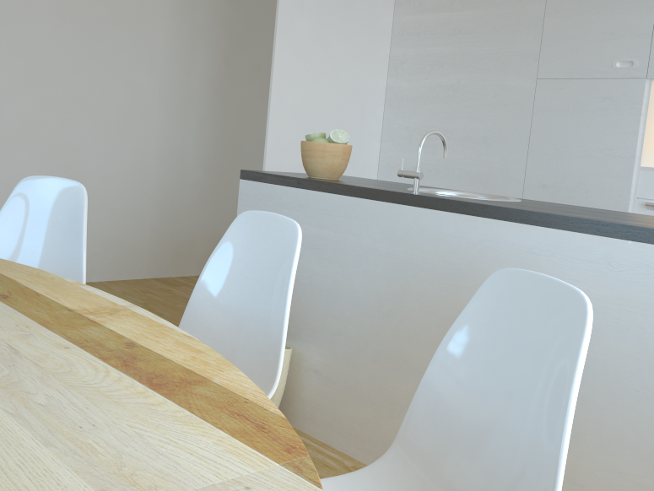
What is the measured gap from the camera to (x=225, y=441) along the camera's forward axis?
0.88m

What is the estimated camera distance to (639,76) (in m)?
3.70

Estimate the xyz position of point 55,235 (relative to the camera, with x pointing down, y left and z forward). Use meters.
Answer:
(-0.03, 0.87, 2.37)

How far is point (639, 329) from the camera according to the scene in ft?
6.28

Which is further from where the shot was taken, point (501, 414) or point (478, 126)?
point (478, 126)

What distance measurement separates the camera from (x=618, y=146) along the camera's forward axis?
3782 mm

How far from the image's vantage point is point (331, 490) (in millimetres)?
1358

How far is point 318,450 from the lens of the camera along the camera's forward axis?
269cm

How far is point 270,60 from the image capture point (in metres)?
5.89

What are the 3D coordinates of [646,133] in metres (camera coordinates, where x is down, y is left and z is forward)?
(-0.55, -1.58, 3.72)

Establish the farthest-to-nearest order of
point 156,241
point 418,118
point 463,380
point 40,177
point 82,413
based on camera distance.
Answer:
1. point 156,241
2. point 418,118
3. point 40,177
4. point 463,380
5. point 82,413

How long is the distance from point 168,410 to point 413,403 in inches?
23.8

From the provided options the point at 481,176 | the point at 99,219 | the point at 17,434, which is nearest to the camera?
the point at 17,434

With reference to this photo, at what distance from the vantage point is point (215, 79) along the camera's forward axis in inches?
219

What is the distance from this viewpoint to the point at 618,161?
12.4 feet

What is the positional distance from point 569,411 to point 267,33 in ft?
16.9

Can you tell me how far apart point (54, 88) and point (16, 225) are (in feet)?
8.60

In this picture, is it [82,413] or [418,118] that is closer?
[82,413]

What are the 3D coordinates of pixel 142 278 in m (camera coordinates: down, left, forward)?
(0.24, 1.34, 5.41)

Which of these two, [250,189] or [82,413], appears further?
[250,189]

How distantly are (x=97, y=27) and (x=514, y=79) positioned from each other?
2703mm

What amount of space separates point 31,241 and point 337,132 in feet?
3.93

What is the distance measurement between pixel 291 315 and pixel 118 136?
276 centimetres
